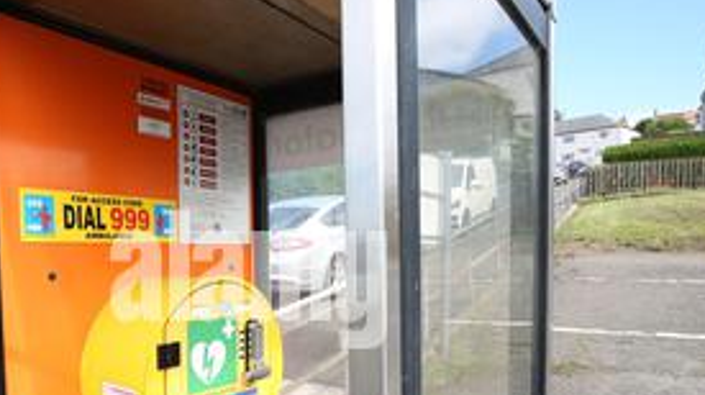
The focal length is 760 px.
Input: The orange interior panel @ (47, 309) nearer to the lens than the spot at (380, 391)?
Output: No.
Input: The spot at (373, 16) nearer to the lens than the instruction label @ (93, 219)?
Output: Yes.
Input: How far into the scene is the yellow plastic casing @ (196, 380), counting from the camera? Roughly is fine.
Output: ~176 cm.
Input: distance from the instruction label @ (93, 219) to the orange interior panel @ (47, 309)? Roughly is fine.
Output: ~24 cm.
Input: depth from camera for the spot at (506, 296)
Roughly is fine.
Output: ~194 cm.
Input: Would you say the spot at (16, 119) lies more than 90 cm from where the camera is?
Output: Yes.
